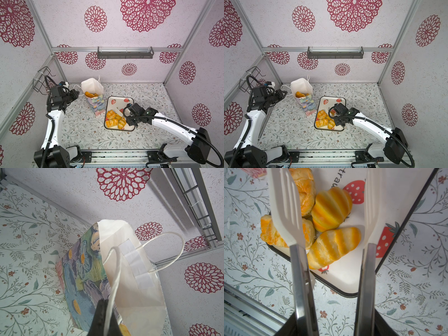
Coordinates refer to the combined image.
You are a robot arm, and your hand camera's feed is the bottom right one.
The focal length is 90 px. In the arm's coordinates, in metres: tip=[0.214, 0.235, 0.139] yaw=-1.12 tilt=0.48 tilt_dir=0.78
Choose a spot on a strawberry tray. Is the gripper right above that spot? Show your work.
Strawberry tray: at (347, 278)
Spot straight below the gripper: (344, 272)
Error right in the image ≈ 0.009 m
Error up in the image ≈ -0.013 m
Image right, in the arm's axes = (cos(yaw), sin(yaw)) = (cos(-1.12), sin(-1.12)) = (0.436, -0.900)
Image up, in the arm's axes = (-sin(yaw), cos(yaw)) = (0.900, 0.436)
Move = error right · image right + error up · image up = 0.009 · (0.436, -0.900) + (-0.013) · (0.900, 0.436) = (-0.008, -0.014) m
Target = tip + move = (0.214, 0.235) + (-0.008, -0.014) = (0.206, 0.221) m
Distance to move = √((-0.008)² + (-0.014)²) = 0.016 m
Lined up (within 0.02 m)? 0.016 < 0.02, so yes
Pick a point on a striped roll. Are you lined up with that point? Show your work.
Striped roll: at (333, 246)
Spot straight below the gripper: (344, 272)
Error right in the image ≈ -0.016 m
Error up in the image ≈ 0.054 m
Image right, in the arm's axes = (cos(yaw), sin(yaw)) = (cos(-1.12), sin(-1.12)) = (0.436, -0.900)
Image up, in the arm's axes = (-sin(yaw), cos(yaw)) = (0.900, 0.436)
Move = error right · image right + error up · image up = -0.016 · (0.436, -0.900) + 0.054 · (0.900, 0.436) = (0.042, 0.038) m
Target = tip + move = (0.214, 0.235) + (0.042, 0.038) = (0.256, 0.273) m
Distance to move = √(0.042² + 0.038²) = 0.057 m
Lined up (within 0.02 m)? 0.057 ≥ 0.02, so no
